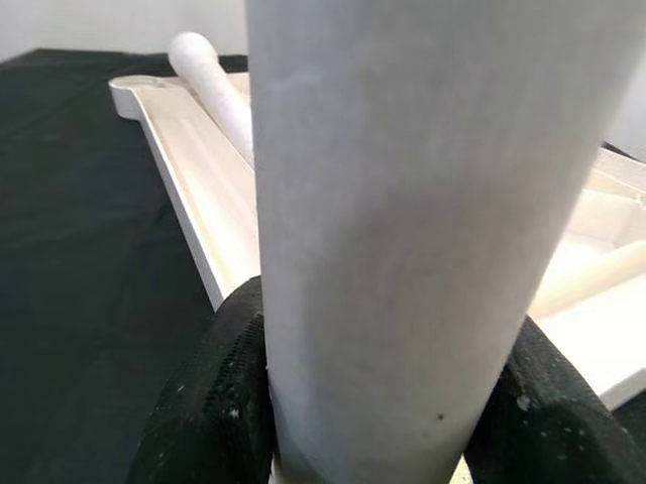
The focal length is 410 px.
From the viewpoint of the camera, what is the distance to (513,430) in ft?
0.189

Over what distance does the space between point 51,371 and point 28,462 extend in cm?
4.0

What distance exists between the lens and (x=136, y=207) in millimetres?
291

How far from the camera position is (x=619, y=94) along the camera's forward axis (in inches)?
1.88

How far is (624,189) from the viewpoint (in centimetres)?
30.2

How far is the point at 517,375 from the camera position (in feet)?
0.192

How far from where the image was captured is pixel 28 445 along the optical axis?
159 millimetres

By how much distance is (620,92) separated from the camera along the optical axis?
0.048 meters

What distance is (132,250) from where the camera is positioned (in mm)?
255

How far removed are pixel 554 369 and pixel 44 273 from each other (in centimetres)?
25.9

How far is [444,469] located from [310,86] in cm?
6.1

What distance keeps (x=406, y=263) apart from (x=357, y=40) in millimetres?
27

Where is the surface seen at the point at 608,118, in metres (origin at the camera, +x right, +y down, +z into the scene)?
(0.035, -0.015, 0.050)

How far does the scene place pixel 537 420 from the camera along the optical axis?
0.055m

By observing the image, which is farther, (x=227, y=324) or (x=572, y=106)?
(x=227, y=324)

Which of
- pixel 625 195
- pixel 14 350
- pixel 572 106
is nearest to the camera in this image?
pixel 572 106

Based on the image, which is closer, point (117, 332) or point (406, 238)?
point (406, 238)

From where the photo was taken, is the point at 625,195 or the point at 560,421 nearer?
the point at 560,421

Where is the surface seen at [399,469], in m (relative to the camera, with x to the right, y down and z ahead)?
(0.011, 0.035, 0.060)

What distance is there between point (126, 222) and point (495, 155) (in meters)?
0.275

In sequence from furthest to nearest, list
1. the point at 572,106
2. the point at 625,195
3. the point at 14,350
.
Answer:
the point at 625,195
the point at 14,350
the point at 572,106

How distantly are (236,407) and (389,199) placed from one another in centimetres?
3.5

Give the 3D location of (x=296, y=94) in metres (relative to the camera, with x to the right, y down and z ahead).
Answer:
(-0.003, -0.017, 0.049)
